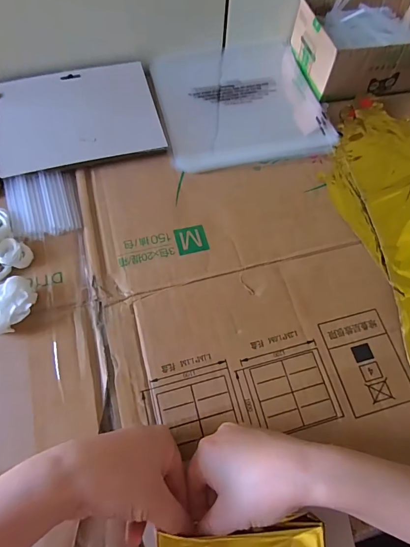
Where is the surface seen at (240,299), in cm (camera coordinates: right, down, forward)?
(3.6, 2.6, 35.1)

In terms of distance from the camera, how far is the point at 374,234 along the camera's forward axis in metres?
0.386

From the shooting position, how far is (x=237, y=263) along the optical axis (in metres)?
0.366

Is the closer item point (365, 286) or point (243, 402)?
point (243, 402)

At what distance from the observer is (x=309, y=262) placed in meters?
0.371

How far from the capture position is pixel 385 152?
445mm

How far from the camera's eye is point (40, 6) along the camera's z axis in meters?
0.573

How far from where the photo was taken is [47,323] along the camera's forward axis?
33.6cm

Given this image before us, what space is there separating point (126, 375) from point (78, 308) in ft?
0.273

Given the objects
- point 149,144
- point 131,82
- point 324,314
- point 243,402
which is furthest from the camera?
point 131,82

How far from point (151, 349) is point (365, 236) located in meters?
0.265

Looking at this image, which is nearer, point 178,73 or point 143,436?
point 143,436

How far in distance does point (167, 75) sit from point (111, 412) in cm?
44.6

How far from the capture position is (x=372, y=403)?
316 mm

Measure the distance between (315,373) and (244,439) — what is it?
0.383 feet

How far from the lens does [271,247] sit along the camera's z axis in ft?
1.241

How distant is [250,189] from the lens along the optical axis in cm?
41.3

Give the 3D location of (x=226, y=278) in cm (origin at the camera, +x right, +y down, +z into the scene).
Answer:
(2.2, 0.6, 35.8)

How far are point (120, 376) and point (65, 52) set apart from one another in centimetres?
61.7

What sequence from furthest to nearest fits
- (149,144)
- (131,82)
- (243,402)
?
1. (131,82)
2. (149,144)
3. (243,402)

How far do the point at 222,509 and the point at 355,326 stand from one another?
0.207 m

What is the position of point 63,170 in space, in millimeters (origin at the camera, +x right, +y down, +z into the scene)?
(-170, -123, 414)

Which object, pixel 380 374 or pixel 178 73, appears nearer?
pixel 380 374
